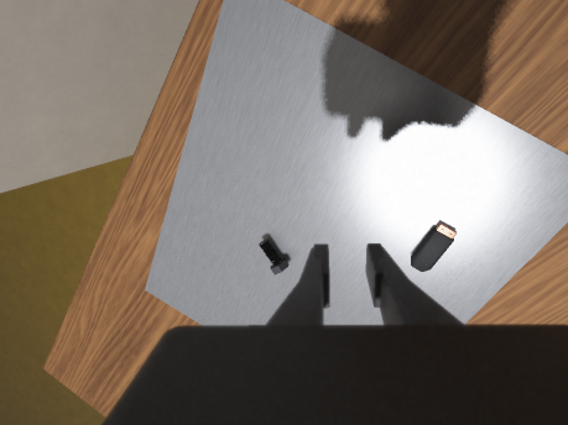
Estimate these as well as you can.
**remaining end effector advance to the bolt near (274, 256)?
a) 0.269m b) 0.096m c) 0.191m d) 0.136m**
d)

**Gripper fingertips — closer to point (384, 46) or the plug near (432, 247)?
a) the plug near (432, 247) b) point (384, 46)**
a)

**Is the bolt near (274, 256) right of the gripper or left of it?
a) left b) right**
a)

